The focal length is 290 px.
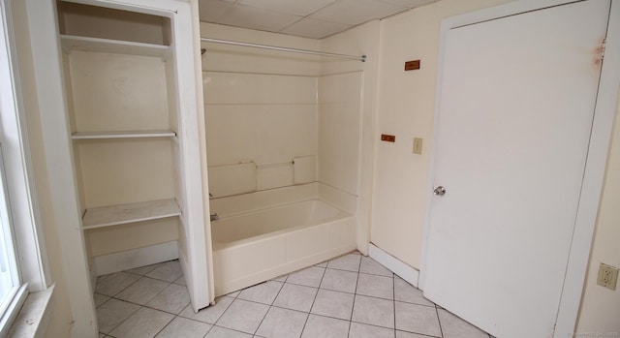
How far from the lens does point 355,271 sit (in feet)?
8.43

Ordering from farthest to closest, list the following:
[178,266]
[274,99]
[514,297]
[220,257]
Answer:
[274,99] → [178,266] → [220,257] → [514,297]

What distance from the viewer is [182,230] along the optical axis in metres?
2.33

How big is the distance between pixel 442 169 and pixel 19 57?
7.77ft

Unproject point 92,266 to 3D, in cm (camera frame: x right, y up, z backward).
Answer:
(-173, -78, -235)

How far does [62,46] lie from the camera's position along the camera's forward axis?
182 cm

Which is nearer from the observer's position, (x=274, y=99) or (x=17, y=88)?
(x=17, y=88)

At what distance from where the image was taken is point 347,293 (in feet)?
7.43

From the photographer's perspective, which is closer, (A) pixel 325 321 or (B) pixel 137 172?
(A) pixel 325 321

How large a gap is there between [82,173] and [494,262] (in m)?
2.94

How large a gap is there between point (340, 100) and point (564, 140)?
1.89m

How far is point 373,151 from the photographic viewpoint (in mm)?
2674

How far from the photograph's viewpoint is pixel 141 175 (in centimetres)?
245

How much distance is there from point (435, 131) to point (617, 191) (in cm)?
96

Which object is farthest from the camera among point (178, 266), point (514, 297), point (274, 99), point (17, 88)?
point (274, 99)

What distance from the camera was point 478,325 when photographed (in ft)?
6.29

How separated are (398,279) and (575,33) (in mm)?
1964

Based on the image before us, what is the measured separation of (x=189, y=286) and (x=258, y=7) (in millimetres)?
2124

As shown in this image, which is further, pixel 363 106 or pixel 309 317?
pixel 363 106

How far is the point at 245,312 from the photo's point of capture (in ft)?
6.74

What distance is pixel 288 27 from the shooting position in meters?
2.71

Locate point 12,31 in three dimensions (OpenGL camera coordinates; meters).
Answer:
(-1.23, 0.57, -1.22)

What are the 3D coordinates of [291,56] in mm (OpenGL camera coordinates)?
(-197, 1171, -3074)
